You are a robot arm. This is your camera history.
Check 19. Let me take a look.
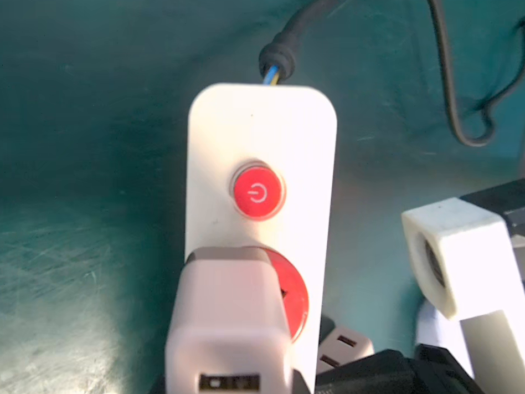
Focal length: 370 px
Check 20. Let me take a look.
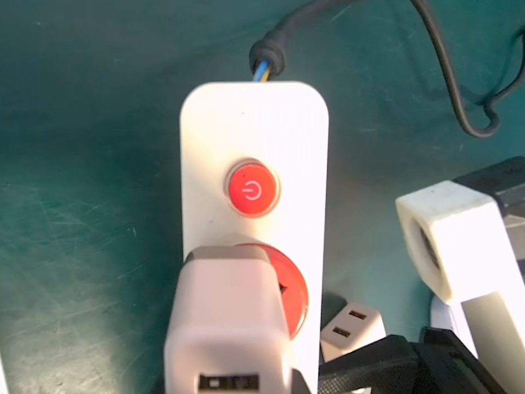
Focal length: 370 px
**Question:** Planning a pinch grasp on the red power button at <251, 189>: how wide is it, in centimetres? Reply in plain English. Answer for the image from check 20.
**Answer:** The physical width of the red power button at <251, 189> comes out to 1.5 centimetres.

